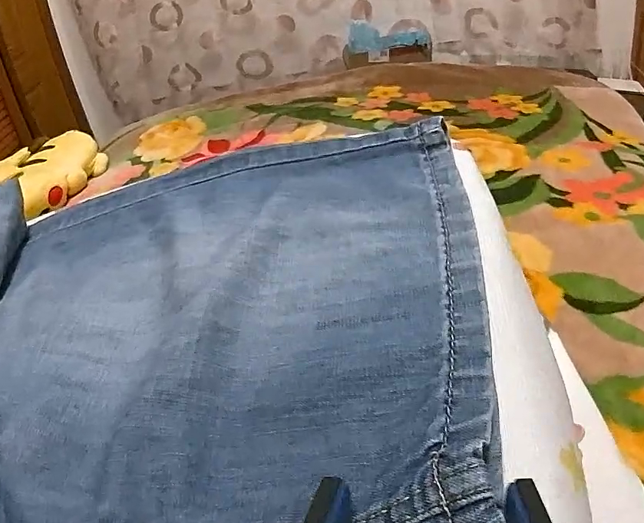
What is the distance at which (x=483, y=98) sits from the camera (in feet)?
3.416

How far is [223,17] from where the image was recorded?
1.758 meters

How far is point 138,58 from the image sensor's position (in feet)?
6.230

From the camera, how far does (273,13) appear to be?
1734 mm

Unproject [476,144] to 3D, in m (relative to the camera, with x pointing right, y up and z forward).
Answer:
(0.259, 0.216, 0.814)

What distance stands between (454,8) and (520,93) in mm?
799

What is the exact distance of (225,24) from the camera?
177.9cm

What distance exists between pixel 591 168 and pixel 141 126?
1.191 metres

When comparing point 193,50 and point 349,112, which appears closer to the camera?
point 349,112

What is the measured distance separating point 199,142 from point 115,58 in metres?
1.186

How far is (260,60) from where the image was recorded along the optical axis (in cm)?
185.8

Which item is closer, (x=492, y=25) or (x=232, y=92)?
(x=492, y=25)

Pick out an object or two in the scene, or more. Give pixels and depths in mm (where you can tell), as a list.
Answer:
- yellow plush toy (47, 163): 1013 mm
- pants (247, 340)

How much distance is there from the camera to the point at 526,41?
1.599m

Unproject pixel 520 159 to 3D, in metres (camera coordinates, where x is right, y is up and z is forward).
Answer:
(0.314, 0.181, 0.743)

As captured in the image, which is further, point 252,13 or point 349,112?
point 252,13

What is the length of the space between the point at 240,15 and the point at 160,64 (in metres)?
0.409

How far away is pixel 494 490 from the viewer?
0.094m
